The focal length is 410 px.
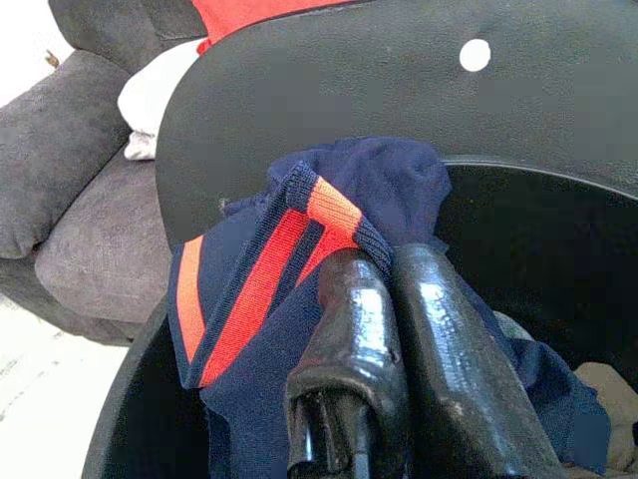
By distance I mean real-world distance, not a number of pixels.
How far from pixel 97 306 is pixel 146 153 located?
0.993 feet

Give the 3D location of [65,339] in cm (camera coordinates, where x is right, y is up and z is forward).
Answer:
(-70.9, -29.7, 110.7)

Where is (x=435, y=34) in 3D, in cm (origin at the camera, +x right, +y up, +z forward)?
(7.9, 13.7, 27.7)

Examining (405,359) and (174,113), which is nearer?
(405,359)

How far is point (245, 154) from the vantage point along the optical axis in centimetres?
33.5

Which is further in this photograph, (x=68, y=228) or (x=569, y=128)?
(x=68, y=228)

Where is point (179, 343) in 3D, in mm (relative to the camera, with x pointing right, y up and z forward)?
(-66, -52, 189)

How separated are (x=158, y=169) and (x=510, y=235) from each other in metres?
0.296

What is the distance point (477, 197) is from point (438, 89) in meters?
0.085

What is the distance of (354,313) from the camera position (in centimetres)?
6.4

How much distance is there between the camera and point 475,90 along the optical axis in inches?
11.00

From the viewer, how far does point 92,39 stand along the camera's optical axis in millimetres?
924

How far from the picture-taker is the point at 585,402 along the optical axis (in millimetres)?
213

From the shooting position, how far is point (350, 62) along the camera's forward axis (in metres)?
0.294

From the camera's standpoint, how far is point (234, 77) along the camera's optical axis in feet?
1.042

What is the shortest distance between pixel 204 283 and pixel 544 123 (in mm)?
245

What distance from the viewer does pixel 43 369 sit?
1059 mm

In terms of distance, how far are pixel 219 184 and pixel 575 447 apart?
0.999ft

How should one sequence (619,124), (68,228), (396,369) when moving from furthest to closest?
(68,228) → (619,124) → (396,369)

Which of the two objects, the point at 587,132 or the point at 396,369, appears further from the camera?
the point at 587,132

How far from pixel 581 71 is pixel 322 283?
275 mm

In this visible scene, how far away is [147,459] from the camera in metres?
0.187

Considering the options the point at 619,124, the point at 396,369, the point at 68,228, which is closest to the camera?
the point at 396,369
